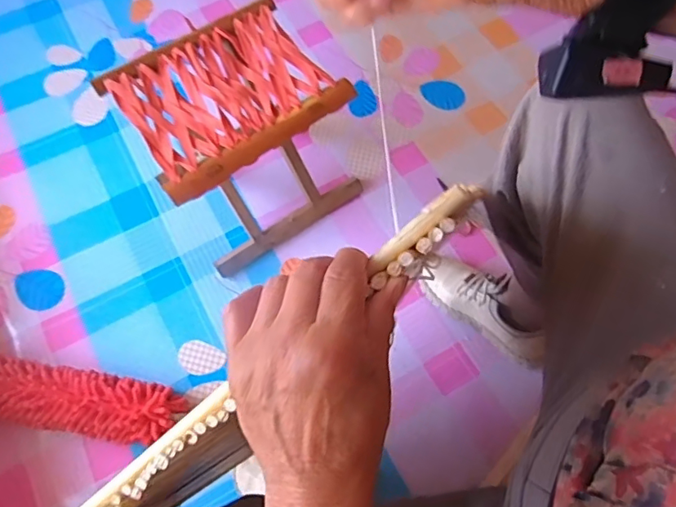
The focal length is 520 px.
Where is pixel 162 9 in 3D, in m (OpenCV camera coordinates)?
(-0.362, -0.508, 1.122)

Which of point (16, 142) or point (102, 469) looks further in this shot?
point (16, 142)

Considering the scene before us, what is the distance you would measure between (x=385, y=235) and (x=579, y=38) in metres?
0.637

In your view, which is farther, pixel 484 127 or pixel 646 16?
pixel 484 127

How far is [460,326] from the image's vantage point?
81.6 centimetres

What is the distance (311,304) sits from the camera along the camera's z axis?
0.245 metres

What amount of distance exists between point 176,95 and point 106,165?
0.323 meters

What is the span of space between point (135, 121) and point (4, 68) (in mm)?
552

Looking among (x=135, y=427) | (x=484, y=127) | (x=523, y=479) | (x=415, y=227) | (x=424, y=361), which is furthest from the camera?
(x=484, y=127)

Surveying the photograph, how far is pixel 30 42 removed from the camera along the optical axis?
1084 mm

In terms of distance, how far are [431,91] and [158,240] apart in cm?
56.8

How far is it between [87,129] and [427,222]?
918 millimetres

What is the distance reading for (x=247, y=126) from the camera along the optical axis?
2.284 ft

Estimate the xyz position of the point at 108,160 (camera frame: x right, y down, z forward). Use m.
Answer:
(-0.414, -0.168, 0.975)

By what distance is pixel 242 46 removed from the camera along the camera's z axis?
75.3 cm

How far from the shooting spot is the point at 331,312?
0.238 metres

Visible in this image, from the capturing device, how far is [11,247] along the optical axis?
90.2 centimetres

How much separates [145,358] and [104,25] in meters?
0.703

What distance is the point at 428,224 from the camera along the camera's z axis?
26.6cm

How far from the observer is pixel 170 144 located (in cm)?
69.6

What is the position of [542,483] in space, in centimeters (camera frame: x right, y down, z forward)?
(14.7, 16.6, 36.7)

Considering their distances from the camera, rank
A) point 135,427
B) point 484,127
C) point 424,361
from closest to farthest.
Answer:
1. point 135,427
2. point 424,361
3. point 484,127

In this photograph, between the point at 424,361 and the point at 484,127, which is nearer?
the point at 424,361
